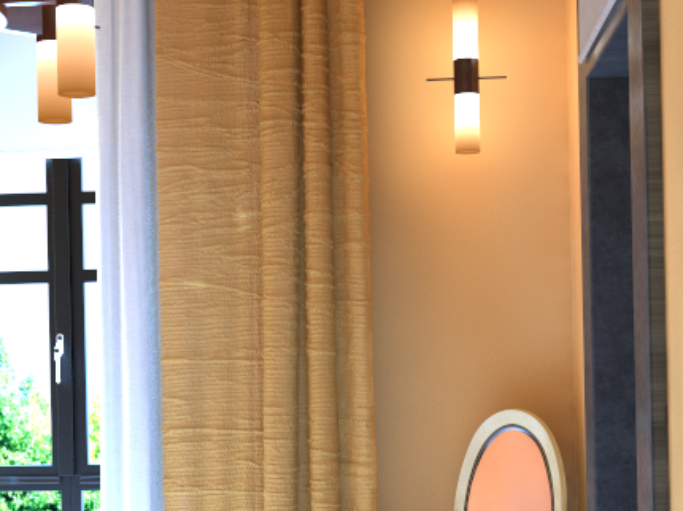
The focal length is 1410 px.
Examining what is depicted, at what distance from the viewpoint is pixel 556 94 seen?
5.09 meters

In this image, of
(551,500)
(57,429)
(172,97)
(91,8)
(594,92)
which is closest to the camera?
(91,8)

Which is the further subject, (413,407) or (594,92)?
(413,407)

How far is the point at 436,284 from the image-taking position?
199 inches

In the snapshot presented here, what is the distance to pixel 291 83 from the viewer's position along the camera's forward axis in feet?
16.2

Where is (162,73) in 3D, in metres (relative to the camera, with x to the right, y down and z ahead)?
(-0.63, -0.64, 5.02)

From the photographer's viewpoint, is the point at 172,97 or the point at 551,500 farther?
the point at 172,97

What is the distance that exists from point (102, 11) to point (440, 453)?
6.53ft

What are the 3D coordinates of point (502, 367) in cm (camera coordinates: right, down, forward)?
(58, 40, 503)

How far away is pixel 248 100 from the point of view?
5.00 metres

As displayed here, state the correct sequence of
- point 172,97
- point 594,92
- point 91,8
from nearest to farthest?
point 91,8
point 594,92
point 172,97

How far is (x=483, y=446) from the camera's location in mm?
4895

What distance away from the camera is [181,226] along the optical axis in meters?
4.97

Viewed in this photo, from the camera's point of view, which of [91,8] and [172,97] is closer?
[91,8]

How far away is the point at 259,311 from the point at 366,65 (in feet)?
3.19

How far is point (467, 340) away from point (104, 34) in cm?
170

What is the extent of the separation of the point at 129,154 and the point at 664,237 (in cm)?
238

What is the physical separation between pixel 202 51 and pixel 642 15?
216 cm

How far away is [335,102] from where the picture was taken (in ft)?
16.4

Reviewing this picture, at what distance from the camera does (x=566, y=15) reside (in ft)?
16.8

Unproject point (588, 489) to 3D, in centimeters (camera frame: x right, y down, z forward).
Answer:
(77, 73, 434)

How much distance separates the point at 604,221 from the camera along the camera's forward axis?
4.24 metres

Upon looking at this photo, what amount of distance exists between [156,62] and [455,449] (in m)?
1.74
